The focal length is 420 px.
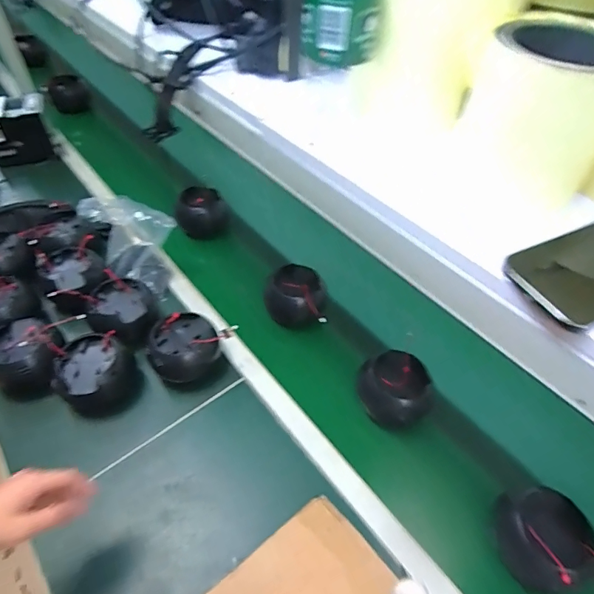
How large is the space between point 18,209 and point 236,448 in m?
0.770

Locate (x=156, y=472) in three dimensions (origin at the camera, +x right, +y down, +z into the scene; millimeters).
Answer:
(-228, 286, 683)

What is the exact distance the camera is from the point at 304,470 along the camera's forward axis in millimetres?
685

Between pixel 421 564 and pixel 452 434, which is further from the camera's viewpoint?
pixel 452 434

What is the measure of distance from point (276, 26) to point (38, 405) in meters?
0.716

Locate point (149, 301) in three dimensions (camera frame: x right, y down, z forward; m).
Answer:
(-0.293, 0.010, 0.833)

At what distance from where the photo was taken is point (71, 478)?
1.630 feet

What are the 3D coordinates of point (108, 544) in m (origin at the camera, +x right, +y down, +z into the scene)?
(-0.280, 0.366, 0.621)

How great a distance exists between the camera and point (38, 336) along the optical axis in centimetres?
73.8

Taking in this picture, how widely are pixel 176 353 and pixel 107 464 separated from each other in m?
0.205

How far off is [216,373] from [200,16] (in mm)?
581

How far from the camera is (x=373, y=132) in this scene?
493 millimetres

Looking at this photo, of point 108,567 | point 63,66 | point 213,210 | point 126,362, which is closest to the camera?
point 108,567

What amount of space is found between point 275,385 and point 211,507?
0.245 meters

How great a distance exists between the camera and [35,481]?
46.6 cm

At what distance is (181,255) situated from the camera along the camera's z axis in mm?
1113

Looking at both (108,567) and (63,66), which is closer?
(108,567)

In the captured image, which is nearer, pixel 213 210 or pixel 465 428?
pixel 465 428

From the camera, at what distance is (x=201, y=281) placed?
116.4 centimetres

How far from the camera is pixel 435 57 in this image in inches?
16.05

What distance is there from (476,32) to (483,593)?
75.5cm

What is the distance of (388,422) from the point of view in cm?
73.4

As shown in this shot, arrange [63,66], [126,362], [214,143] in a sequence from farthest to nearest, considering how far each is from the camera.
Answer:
1. [63,66]
2. [214,143]
3. [126,362]
